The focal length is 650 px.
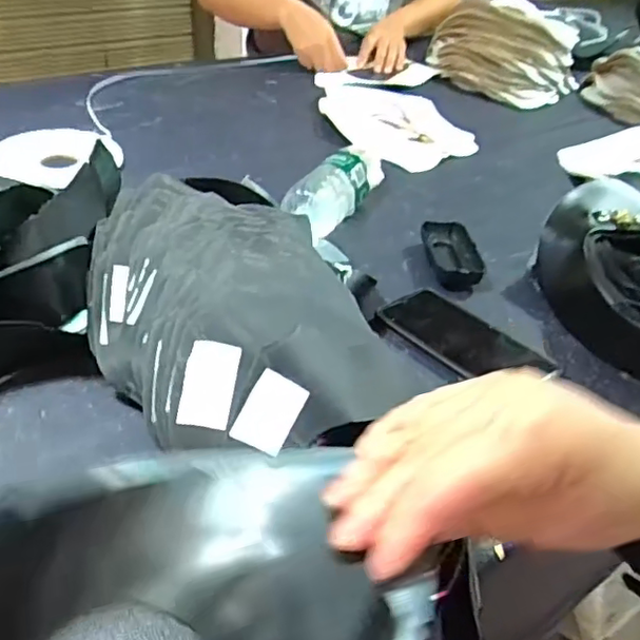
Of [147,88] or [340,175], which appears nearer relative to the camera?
[340,175]

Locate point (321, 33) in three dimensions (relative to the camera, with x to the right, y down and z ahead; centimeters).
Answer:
(0.3, -52.6, 118.6)

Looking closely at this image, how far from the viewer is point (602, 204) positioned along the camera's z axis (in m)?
0.675

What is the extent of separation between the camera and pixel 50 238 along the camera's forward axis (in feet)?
1.663

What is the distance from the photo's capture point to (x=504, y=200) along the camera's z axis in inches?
33.37

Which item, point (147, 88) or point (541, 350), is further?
point (147, 88)

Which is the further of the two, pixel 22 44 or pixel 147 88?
pixel 22 44

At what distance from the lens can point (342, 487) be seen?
235 mm

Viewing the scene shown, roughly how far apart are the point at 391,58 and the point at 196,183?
2.667 feet

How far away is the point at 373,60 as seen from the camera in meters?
1.264

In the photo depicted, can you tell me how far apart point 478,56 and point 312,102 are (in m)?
0.355

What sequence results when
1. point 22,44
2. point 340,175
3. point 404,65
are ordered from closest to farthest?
point 340,175, point 404,65, point 22,44

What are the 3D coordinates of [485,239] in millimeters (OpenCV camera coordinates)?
(199, -96, 771)

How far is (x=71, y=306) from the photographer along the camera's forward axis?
507 mm

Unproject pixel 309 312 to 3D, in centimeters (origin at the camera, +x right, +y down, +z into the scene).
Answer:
(-0.7, -0.5, 45.3)

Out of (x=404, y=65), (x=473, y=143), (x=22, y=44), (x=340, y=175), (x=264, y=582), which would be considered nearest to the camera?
(x=264, y=582)

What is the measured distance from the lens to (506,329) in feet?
1.948

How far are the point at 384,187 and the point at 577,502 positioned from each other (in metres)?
0.691

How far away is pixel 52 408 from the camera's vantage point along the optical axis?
497 millimetres

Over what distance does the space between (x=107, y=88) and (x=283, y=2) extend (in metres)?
0.396

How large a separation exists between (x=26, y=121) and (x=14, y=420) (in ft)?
2.011

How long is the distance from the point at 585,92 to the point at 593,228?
72.8cm

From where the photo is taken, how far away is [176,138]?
94.9 centimetres
